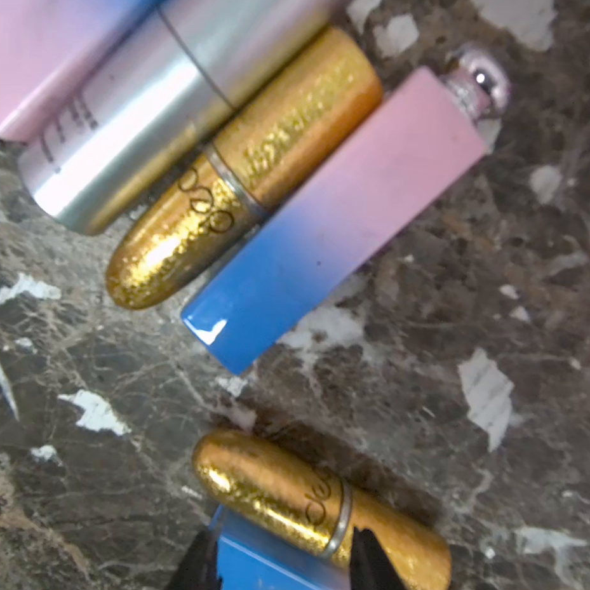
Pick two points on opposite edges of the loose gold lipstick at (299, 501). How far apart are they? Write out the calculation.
Physical span ≈ 7.5 cm
Endpoints: (196, 446), (450, 583)
Span in the image = √((450 - 196)² + (583 - 446)²) = 289 px
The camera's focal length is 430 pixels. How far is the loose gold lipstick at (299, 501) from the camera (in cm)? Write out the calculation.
Distance = focal length · physical span / span in the image = 430 · 7.5 / 289 = 11.2 cm
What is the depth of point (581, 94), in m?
0.095
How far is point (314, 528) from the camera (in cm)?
10.9
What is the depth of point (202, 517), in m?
0.133
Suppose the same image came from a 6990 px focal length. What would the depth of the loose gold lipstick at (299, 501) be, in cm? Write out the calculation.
Distance = focal length · physical span / span in the image = 6990 · 7.5 / 289 = 181.4 cm
